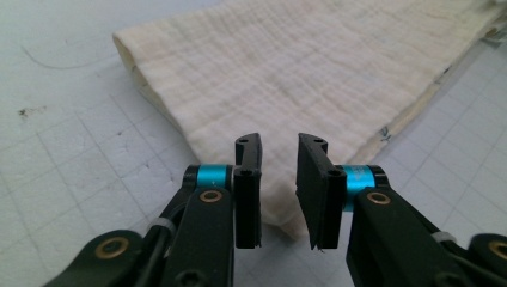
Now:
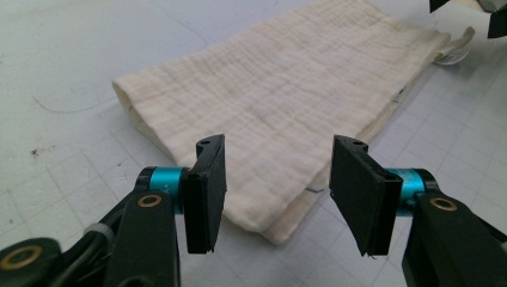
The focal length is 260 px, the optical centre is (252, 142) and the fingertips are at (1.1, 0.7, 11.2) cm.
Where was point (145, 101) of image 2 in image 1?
[151, 61]
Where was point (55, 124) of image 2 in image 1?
[47, 82]
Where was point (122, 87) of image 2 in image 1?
[124, 43]
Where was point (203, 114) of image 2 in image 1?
[218, 81]
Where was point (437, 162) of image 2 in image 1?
[480, 155]
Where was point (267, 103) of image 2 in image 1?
[291, 73]
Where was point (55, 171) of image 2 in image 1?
[46, 136]
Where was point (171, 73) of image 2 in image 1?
[182, 29]
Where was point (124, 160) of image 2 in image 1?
[126, 129]
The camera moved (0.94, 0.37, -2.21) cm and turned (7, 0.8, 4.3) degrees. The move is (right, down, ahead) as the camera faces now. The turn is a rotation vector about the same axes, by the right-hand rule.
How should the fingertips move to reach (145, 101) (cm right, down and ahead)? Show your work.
Match in image 1: (151, 61)
Lens distortion: small
With the camera's turn undone = (151, 61) rotated by (-7, -0.8, -4.3) degrees = (145, 102)
Parallax in y = 102 - 101 = 1 px, too small to triangulate
Depth ≈ 17.6 cm
Right of the camera = (x - centre x) × depth / focal length = (145 - 252) × 17.6 / 260 = -7.2 cm
Down from the camera = (y - centre y) × depth / focal length = (101 - 142) × 17.6 / 260 = -2.8 cm
Offset = (right, down, depth) - fingertips = (-7.2, -2.8, 17.6) - (1.1, 0.7, 11.2) = (-8.3, -3.5, 6.4) cm
Is that point where the fingertips would close? no
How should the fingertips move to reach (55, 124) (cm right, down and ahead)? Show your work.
Match in image 1: (47, 82)
Lens distortion: small
With the camera's turn undone = (47, 82) rotated by (-7, -0.8, -4.3) degrees = (42, 130)
Parallax in x = 42 - 55 = -13 px
Pixels from centre = 42 - 252 = -210 px
Depth = (focal length × move right - pixels from centre × move ahead) / parallax = (260 × 0.94 - (-210) × (-2.21)) / (-13) = (244.4 - 464.1) / (-13) = -219.7 / (-13) = 16.9 cm
Right of the camera ≈ -13.0 cm
Down from the camera ≈ -1.2 cm
Offset = (right, down, depth) - fingertips = (-13.0, -1.2, 16.9) - (1.1, 0.7, 11.2) = (-14.1, -1.9, 5.7) cm
Is that point where the fingertips would close? no
